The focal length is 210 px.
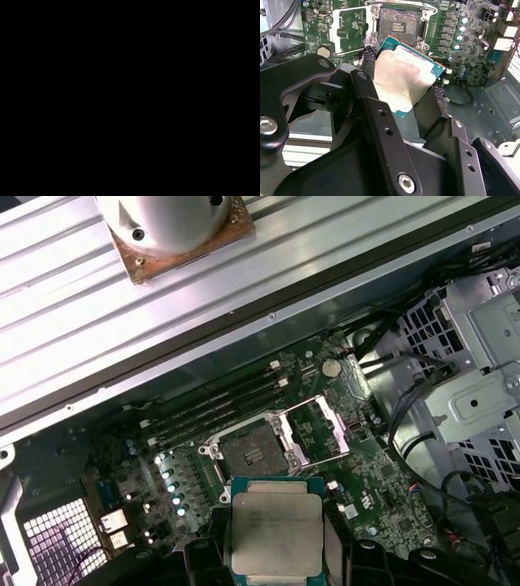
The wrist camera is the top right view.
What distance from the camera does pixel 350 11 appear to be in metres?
0.300

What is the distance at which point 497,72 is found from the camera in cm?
33.3

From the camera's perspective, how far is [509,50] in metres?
0.309

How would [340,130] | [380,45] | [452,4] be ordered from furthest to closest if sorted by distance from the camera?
[380,45] > [452,4] > [340,130]

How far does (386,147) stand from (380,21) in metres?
0.265

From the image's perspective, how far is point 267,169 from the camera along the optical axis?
0.062 meters

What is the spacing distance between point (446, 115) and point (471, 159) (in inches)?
1.49

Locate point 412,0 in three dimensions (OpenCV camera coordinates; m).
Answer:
(0.032, -0.133, 0.290)

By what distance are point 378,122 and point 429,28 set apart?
0.266 metres

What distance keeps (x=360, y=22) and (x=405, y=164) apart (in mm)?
277

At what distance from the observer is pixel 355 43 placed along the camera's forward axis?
32.9 cm

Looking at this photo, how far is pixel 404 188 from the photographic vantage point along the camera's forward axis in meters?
0.062

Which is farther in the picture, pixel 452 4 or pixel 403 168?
pixel 452 4

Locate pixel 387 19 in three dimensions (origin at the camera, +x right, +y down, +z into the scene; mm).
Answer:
(-4, -113, 304)

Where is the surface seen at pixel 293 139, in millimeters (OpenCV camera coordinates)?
(-110, 48, 240)

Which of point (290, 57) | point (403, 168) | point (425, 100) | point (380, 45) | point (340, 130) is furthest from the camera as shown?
point (290, 57)

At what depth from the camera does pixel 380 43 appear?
0.326 m

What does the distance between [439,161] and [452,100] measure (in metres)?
0.266

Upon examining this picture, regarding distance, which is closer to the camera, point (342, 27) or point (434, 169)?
point (434, 169)

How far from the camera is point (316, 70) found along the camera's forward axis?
96mm

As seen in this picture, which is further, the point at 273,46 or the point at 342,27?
the point at 273,46

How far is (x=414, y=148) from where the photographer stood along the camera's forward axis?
8.6cm

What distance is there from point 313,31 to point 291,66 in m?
0.254
